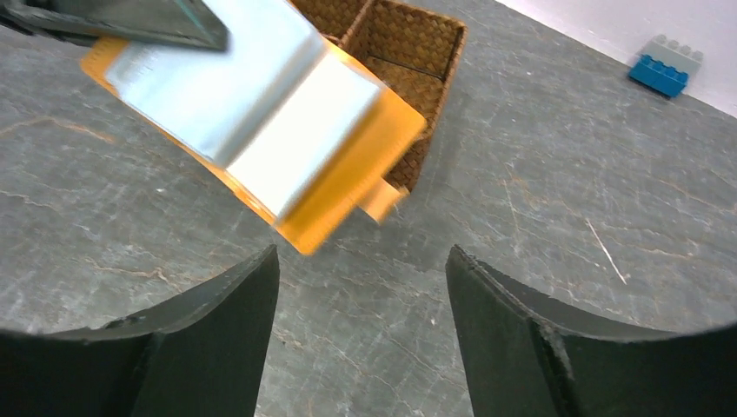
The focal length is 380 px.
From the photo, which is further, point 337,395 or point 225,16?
point 337,395

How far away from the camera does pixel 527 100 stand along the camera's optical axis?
456mm

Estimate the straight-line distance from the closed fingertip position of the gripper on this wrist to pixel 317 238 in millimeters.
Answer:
65

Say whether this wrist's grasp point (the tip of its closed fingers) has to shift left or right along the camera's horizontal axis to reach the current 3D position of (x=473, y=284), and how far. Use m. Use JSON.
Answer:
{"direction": "right", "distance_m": 0.033}

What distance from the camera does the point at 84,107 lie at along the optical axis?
1.257ft

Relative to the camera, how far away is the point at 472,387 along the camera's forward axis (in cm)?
11.5

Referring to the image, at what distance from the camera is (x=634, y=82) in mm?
497

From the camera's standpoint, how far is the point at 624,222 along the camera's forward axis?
0.375 metres

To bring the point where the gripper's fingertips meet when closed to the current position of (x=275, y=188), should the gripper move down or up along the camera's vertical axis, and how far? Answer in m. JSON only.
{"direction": "up", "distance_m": 0.028}

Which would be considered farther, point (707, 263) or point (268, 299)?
point (707, 263)

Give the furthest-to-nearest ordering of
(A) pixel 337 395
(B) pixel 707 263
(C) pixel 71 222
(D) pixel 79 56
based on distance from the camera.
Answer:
1. (D) pixel 79 56
2. (B) pixel 707 263
3. (C) pixel 71 222
4. (A) pixel 337 395

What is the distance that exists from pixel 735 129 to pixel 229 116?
1.976 feet

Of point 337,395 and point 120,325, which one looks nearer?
point 120,325

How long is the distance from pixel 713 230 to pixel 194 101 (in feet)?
1.601

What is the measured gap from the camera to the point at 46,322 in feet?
0.901

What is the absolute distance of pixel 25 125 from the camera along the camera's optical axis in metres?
0.364

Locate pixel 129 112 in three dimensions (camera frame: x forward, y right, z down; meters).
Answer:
(0.385, -0.246, -0.101)

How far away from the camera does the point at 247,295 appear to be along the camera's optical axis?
0.353 ft

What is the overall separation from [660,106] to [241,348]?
0.583m

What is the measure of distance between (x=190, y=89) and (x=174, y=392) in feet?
0.546

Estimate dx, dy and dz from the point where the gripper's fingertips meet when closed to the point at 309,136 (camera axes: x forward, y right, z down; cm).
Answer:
(4.7, -2.8, -5.5)

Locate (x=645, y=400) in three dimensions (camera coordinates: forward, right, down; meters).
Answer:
(0.048, 0.036, 0.025)

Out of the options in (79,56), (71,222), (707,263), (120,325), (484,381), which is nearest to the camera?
(120,325)

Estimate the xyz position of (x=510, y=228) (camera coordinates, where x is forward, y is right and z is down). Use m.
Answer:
(0.358, 0.137, 0.017)

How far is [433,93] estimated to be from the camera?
1.455 ft

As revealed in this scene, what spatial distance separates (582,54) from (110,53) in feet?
1.844

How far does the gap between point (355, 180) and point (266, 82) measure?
7.1 cm
